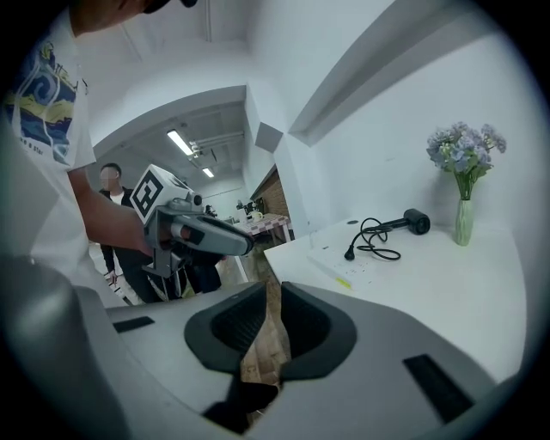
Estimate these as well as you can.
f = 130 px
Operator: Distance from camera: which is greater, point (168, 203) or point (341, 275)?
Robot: point (341, 275)
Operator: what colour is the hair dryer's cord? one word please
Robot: black
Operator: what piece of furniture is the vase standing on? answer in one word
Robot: table
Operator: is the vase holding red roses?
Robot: no, the flowers in the vase are a pale purple-blue.
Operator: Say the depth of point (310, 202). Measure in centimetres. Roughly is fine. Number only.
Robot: 103
